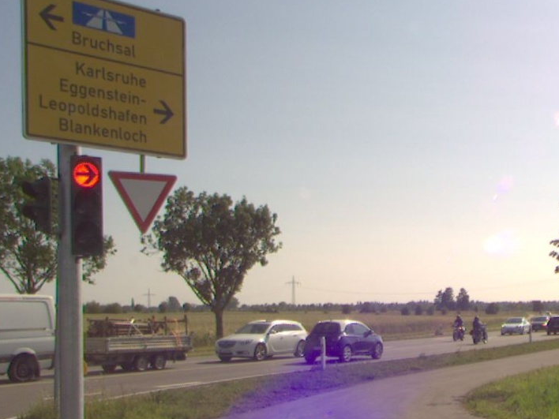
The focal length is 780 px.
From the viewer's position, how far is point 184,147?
1045 cm

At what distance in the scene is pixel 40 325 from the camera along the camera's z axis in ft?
71.9

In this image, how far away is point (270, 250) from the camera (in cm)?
5335

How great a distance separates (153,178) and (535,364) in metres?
21.0

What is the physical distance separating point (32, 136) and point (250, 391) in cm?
911

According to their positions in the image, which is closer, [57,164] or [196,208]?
[57,164]

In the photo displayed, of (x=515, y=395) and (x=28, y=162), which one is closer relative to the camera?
(x=515, y=395)

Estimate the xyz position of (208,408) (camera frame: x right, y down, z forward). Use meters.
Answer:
(-1.31, 3.52, 14.26)

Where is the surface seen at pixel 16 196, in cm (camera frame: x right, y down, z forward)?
(-1208, -42, 3878)

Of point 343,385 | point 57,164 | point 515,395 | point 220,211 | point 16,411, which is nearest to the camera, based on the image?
point 16,411

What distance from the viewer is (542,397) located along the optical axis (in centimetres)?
1473

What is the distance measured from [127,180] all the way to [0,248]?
3475cm

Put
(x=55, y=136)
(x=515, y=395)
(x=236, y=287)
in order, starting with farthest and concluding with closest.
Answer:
1. (x=236, y=287)
2. (x=515, y=395)
3. (x=55, y=136)

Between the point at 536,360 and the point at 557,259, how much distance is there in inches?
412

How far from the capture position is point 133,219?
34.2 ft

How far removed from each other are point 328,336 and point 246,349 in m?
3.71

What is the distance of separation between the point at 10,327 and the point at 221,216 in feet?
91.9

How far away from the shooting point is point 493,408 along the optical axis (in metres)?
14.6

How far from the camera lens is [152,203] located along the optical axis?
33.3 feet

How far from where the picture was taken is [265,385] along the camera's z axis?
18319mm

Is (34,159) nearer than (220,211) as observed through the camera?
Yes

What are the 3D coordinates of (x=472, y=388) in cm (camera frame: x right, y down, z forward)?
(491, 435, 1895)

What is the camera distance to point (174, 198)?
34.7 feet
